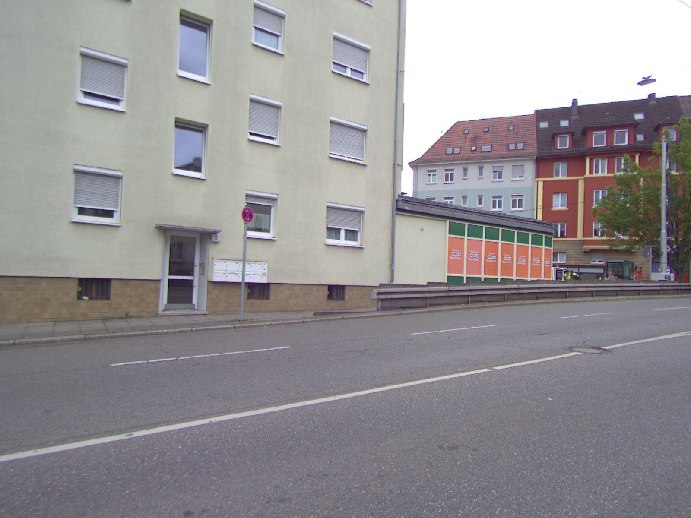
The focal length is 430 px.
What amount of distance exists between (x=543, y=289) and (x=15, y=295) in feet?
61.5

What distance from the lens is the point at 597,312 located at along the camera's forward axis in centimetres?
1327

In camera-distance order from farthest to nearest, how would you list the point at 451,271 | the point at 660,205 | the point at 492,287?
the point at 660,205 > the point at 451,271 > the point at 492,287

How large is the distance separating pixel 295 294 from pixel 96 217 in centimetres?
615

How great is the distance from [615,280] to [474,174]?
105ft

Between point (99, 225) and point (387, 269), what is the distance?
9.68 m

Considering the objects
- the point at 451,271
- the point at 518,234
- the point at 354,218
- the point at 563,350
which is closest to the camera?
the point at 563,350

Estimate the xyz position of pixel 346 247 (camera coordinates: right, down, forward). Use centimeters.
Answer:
(2, -39, 1515)

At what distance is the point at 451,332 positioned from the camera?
9.26 m

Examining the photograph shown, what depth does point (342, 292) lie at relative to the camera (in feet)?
49.7

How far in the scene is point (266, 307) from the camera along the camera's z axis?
13.4 metres

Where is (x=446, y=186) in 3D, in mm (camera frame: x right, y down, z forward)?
(12379, -8598, 52990)

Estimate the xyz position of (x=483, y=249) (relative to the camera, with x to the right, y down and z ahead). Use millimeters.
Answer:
(6202, -418, 19375)

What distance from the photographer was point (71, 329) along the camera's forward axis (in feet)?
29.2

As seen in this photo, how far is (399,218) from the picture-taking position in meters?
16.6

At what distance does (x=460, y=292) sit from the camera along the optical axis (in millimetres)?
15860

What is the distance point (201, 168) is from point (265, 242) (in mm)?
2855

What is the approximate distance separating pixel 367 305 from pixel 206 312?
19.6 ft

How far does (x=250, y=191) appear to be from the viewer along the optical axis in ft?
43.3

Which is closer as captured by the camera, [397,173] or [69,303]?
[69,303]

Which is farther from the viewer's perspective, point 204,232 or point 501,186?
point 501,186

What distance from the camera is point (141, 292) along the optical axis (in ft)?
37.1

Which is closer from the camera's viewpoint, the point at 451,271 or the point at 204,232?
the point at 204,232
